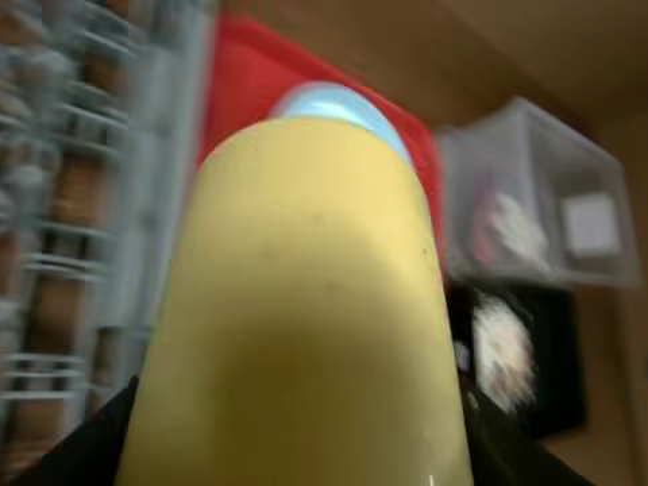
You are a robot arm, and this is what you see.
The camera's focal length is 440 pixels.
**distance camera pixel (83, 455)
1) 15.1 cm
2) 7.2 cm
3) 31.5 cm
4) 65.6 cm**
2

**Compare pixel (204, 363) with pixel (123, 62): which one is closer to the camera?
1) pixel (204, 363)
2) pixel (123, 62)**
1

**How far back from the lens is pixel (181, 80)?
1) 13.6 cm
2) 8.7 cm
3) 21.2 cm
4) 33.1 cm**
3

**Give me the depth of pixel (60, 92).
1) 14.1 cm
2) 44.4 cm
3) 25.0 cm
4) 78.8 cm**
3

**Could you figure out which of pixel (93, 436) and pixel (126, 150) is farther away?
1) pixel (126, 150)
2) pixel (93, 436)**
1

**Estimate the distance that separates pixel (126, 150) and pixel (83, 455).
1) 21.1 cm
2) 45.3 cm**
1

